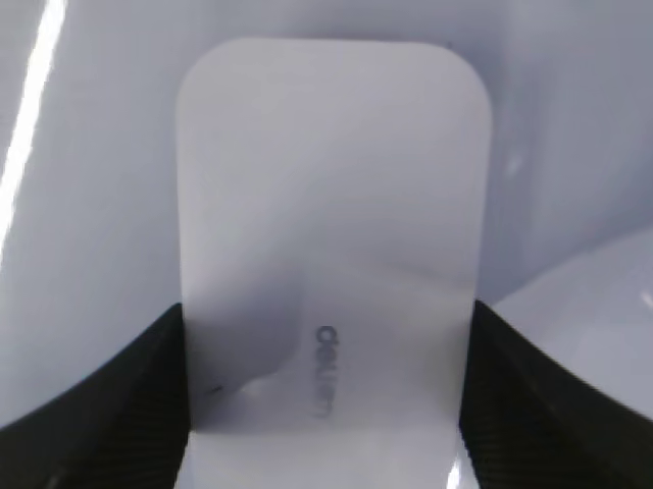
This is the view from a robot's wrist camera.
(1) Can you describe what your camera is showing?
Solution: A white, round-cornered rectangular object with dark lettering sits between two dark gripper fingers, in front of a shiny pale grey-blue background.
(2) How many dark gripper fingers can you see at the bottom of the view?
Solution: Two.
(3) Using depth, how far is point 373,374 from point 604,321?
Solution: roughly 0.076 m
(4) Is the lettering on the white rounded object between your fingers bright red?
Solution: No, the lettering on the white object is dark grey.
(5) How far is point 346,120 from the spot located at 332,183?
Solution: roughly 0.012 m
